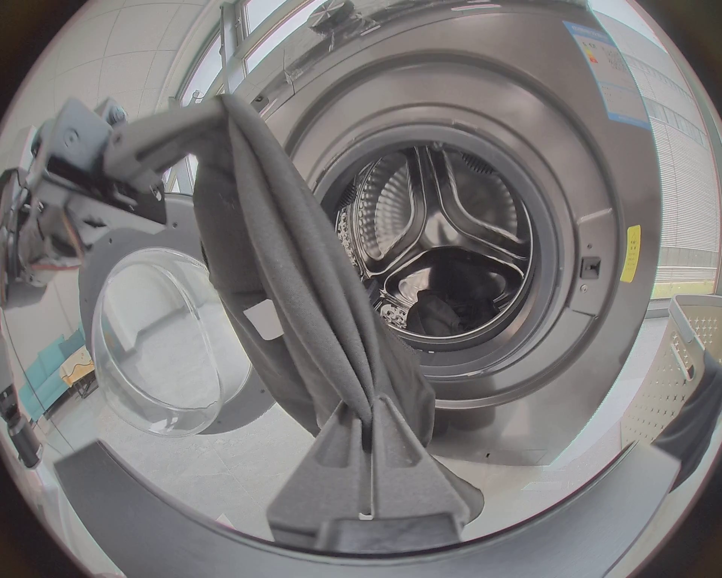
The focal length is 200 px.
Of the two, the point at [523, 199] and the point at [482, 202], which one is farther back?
the point at [482, 202]
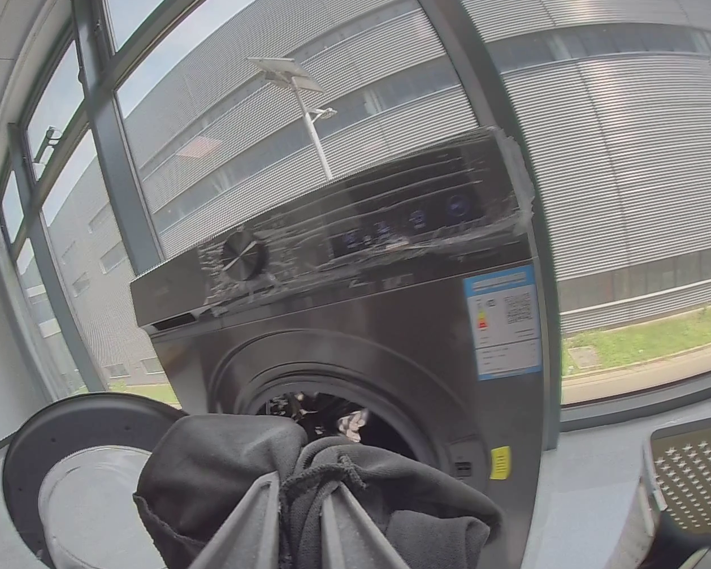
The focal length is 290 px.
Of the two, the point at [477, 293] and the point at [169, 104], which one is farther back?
the point at [169, 104]
